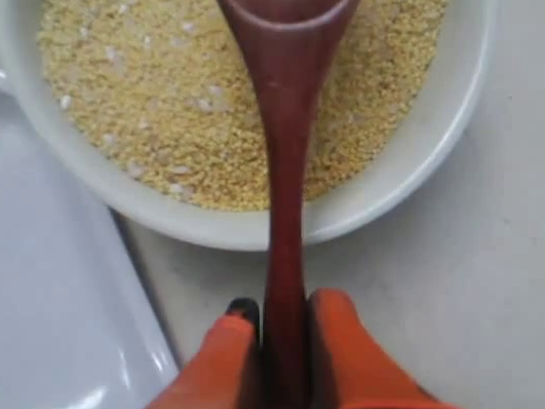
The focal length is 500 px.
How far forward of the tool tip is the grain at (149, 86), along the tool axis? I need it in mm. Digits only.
43
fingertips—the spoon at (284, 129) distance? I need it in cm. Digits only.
5.1
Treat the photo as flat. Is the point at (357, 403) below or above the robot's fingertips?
below
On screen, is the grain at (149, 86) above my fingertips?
yes
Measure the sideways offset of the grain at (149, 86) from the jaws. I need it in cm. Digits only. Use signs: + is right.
-3.8
